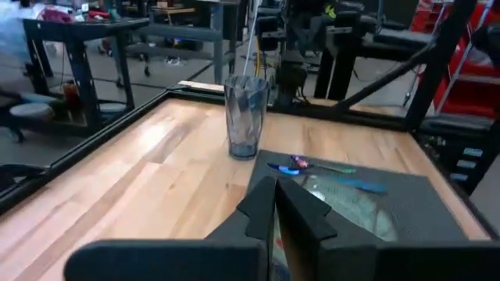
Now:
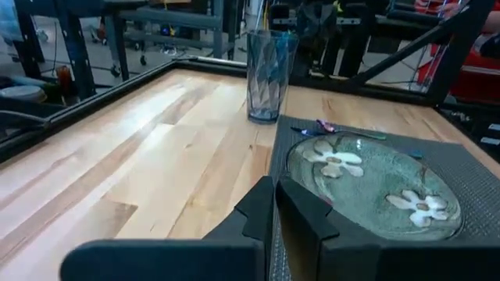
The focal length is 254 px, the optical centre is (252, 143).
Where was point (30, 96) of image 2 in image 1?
[39, 114]
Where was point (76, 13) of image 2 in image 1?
[81, 37]
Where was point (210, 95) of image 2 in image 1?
[198, 128]
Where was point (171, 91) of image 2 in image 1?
[162, 125]
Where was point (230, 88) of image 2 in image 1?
[217, 119]
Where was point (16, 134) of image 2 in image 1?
[22, 182]
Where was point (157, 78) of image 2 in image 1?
[151, 110]
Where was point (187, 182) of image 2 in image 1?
[166, 225]
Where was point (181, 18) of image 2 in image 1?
[182, 32]
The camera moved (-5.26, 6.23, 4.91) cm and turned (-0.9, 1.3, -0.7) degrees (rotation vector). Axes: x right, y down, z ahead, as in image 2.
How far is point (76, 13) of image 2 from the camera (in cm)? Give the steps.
Same point in image 1: (81, 37)
Lens distortion: small
Without the rotation = (81, 37) rotated by (0.9, -1.3, 0.7) degrees = (73, 28)
Shift in y = 28 - 13 = 15 px
Pixels from centre = 28 - 143 = -115 px
Depth = (focal length × move down - pixels from centre × move ahead) / shift = (254 × 6.23 - (-115) × 4.91) / 15 = (1582.42 - (-564.65)) / 15 = 2147.07 / 15 = 143.1 cm
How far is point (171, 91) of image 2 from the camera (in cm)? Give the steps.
Same point in image 1: (162, 125)
Lens distortion: small
Without the rotation = (162, 125) rotated by (0.9, -1.3, 0.7) degrees = (156, 120)
Shift in y = 120 - 91 = 29 px
Pixels from centre = 120 - 143 = -23 px
Depth = (focal length × move down - pixels from centre × move ahead) / shift = (254 × 6.23 - (-23) × 4.91) / 29 = (1582.42 - (-112.93)) / 29 = 1695.35 / 29 = 58.5 cm
